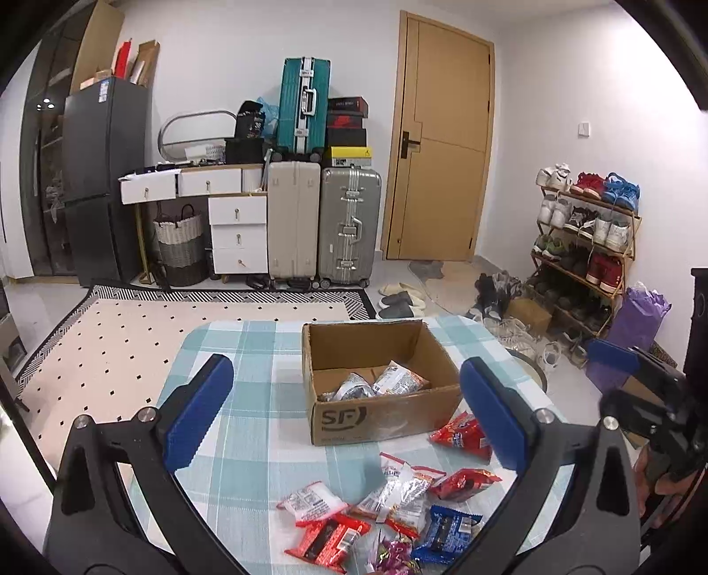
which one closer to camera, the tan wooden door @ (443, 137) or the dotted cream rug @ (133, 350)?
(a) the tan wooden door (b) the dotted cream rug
b
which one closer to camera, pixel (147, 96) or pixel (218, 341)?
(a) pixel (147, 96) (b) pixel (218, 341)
b
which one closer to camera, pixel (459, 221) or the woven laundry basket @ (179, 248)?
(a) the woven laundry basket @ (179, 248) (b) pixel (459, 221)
a
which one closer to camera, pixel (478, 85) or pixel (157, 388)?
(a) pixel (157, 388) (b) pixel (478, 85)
a
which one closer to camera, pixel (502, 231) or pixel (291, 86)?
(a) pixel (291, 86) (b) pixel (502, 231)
a
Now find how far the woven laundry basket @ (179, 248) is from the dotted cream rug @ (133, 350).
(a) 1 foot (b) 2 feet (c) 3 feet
c
